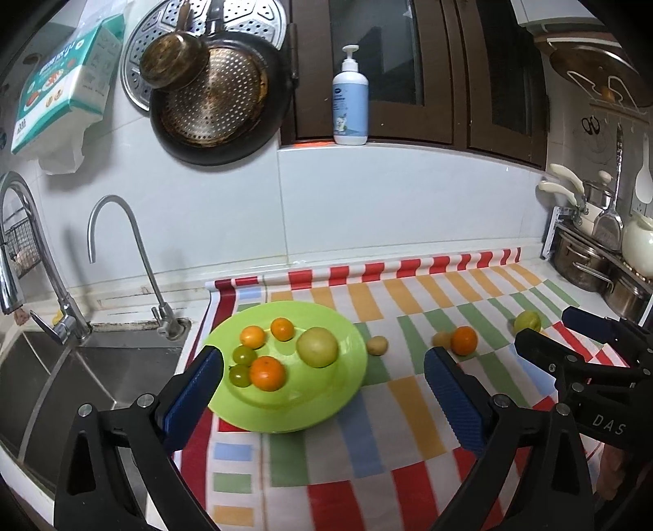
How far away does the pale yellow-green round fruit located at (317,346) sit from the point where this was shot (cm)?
28.3 cm from the camera.

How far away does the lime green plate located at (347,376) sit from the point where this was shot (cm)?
27.6 cm from the camera.

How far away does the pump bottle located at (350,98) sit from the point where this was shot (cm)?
33.0 cm from the camera.

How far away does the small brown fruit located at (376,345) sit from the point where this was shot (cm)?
31.0 cm from the camera.

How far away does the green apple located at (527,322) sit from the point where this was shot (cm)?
28.6 cm from the camera.

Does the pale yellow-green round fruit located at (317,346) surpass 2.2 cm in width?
Yes

